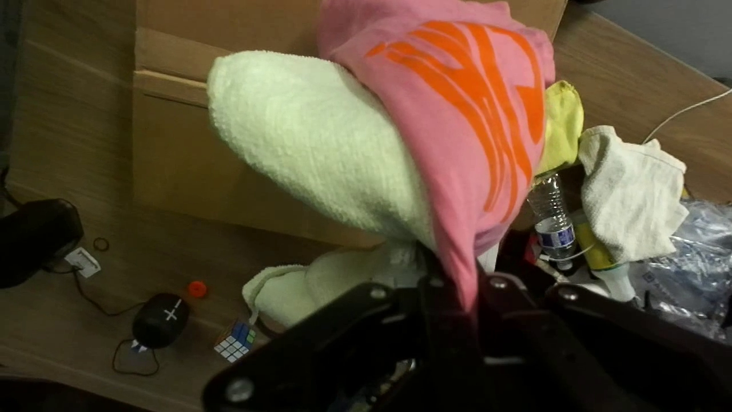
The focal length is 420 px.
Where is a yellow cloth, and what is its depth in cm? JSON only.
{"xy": [563, 103], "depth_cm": 75.1}
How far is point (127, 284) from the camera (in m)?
0.914
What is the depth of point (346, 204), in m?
0.143
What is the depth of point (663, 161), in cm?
78.5
